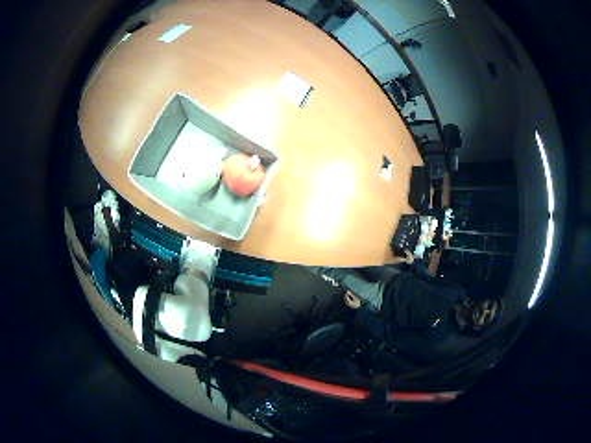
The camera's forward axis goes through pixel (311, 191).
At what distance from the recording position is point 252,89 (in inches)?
17.51

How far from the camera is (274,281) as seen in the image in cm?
121.7

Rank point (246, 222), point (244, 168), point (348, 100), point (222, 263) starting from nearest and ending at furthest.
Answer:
point (246, 222) → point (244, 168) → point (222, 263) → point (348, 100)

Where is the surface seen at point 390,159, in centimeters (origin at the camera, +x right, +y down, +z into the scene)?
(60.8, -22.4, 97.1)

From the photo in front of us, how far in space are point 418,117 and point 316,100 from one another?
3397 mm

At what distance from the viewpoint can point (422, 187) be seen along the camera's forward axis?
108.4 centimetres

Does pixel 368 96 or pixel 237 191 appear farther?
pixel 368 96

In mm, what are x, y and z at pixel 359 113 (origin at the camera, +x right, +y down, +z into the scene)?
(295, -472, 776)

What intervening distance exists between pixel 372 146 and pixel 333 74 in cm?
51.4

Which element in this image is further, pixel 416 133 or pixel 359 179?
pixel 416 133

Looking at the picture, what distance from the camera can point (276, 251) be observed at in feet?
1.637

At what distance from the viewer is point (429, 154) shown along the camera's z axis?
4.720ft

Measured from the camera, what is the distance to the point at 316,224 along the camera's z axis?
600mm

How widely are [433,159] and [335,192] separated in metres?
3.059

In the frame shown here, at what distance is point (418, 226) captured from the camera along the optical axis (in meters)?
1.128

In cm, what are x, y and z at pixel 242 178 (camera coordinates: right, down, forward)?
(-19.0, -2.8, 35.0)

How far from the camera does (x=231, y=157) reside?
35.4 centimetres

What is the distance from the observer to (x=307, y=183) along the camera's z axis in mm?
576

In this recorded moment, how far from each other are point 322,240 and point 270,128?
53.4cm

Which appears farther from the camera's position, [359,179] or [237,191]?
[359,179]

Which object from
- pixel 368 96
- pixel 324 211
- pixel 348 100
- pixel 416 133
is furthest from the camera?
pixel 416 133

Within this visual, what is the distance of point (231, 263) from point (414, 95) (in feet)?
10.867

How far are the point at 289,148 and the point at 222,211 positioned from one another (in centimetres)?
33.7
